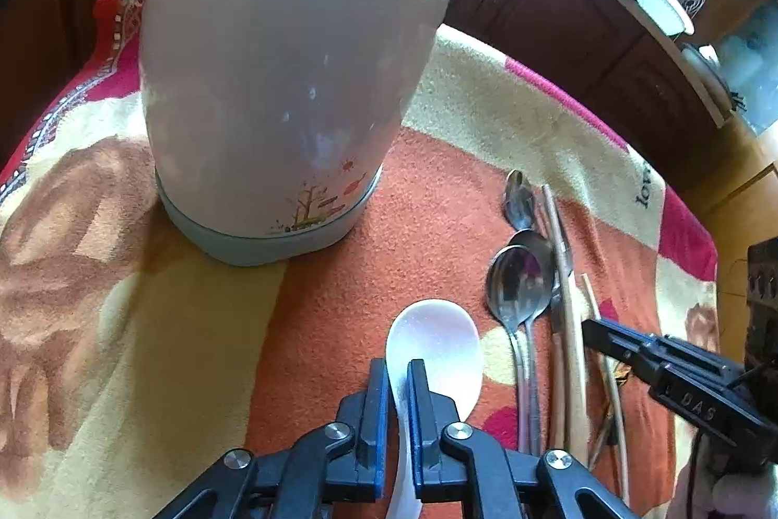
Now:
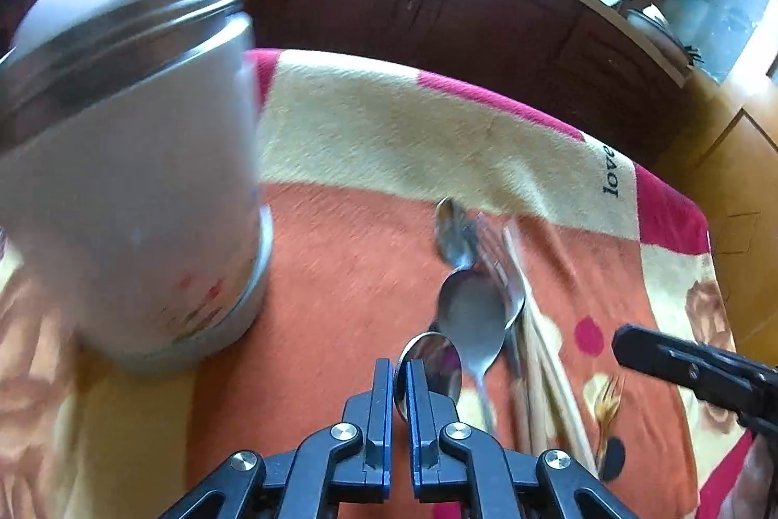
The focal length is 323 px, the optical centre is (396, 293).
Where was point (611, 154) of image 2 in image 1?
[648, 170]
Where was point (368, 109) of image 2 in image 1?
[462, 78]
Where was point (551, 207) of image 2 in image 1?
[593, 201]
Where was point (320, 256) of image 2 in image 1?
[411, 189]
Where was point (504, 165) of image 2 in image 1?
[562, 155]
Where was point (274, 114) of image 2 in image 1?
hidden
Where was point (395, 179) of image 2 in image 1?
[475, 143]
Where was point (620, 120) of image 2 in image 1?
[653, 144]
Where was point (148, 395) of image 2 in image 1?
[228, 282]
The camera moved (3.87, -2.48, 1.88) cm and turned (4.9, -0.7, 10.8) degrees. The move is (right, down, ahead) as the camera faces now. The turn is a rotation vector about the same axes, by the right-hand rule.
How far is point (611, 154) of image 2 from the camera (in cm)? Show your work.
Match in image 1: (648, 170)
Lens distortion: too large to triangulate
Depth ≈ 24.0 cm
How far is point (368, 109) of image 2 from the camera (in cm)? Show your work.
Match in image 1: (462, 78)
Lens distortion: too large to triangulate
Depth ≈ 17.9 cm
